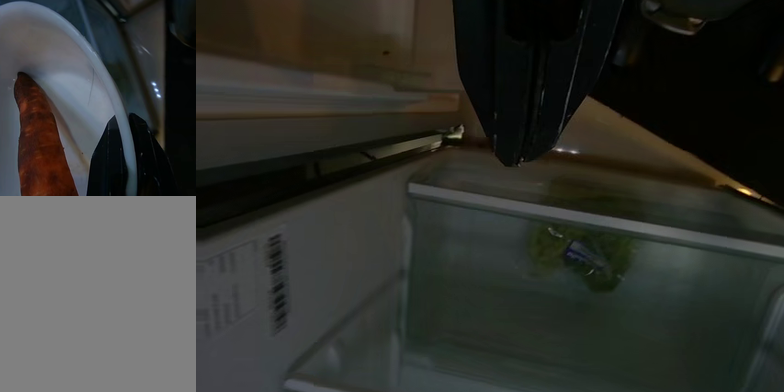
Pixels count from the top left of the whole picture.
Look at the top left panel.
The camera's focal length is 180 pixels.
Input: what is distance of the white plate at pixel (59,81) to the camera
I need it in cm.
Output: 13.3 centimeters from the camera.
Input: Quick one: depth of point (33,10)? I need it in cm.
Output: 8.0 centimeters.
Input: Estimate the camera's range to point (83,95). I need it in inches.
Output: Around 4.8 inches.
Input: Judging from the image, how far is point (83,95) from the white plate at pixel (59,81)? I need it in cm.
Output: About 2.3 centimeters, straight-line.
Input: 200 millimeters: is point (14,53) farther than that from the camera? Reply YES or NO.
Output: NO
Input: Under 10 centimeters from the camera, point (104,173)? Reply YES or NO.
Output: YES
